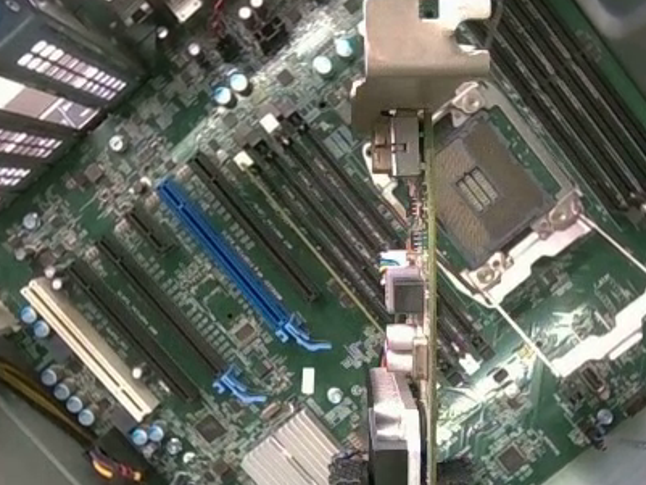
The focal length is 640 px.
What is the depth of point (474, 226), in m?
0.313
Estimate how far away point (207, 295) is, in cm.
31.9
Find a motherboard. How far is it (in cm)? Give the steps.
Position in the image: (192, 269)
Opposite edges: (141, 454), (598, 41)
Apparent span = sqrt((598 - 141)^2 + (454 - 41)^2) = 616 px
Real span ≈ 30.6 cm
Depth = focal length * real span / apparent span = 640 * 30.6 / 616 = 31.8 cm
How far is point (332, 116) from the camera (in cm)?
30.7
